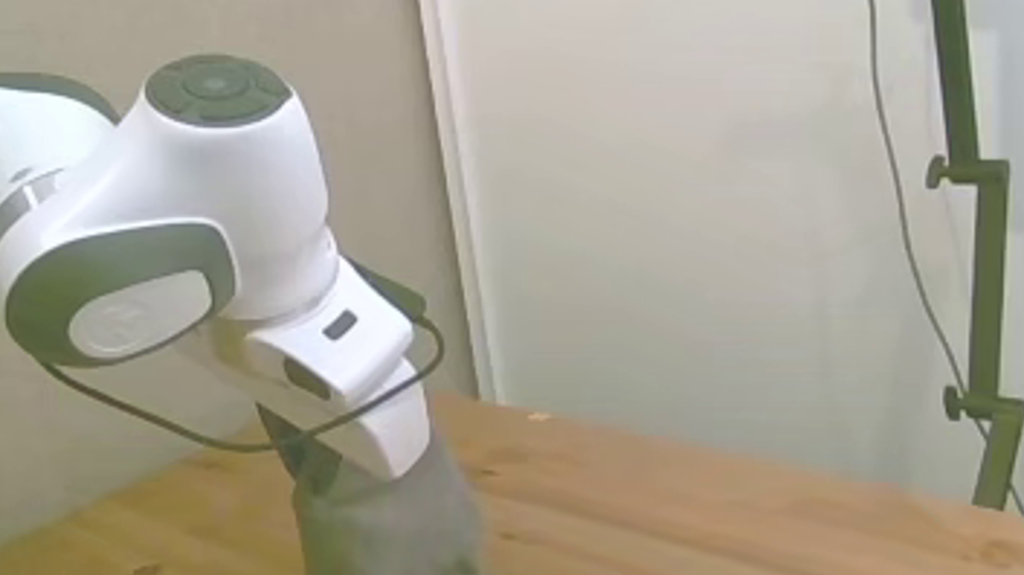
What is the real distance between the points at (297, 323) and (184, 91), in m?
0.150
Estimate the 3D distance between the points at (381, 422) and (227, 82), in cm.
21.2
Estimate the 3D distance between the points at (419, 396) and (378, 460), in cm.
4.7
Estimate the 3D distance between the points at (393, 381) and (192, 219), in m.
0.161
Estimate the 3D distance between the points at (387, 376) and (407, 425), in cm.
3.5
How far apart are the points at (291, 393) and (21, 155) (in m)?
0.216
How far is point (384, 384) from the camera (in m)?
0.659
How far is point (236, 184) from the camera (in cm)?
56.4
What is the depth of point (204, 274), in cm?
56.7
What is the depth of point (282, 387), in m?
0.706
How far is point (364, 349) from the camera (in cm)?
64.2
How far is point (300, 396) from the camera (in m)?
0.698
